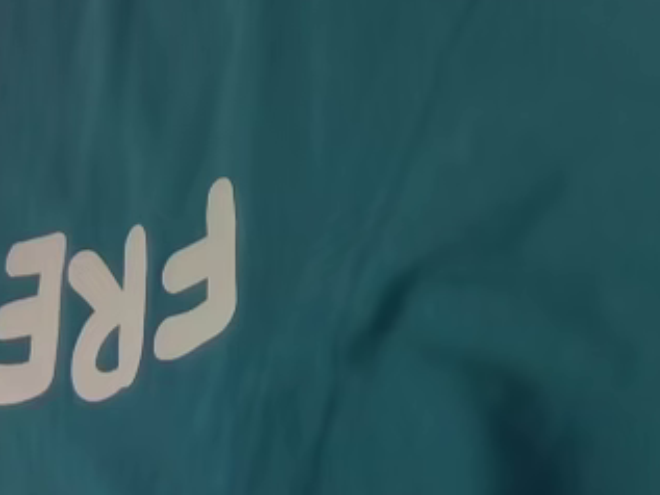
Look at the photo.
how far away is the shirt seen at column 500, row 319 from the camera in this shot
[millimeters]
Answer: The shirt seen at column 500, row 319 sits about 274 mm away.
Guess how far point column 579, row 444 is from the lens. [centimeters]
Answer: The camera is 25.0 cm from point column 579, row 444.
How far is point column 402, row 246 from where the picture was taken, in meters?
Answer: 0.302 m or so.
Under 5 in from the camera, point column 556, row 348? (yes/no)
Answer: No.
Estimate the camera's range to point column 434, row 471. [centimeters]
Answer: Somewhere near 27.4 cm.
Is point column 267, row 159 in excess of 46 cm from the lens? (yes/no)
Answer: No.
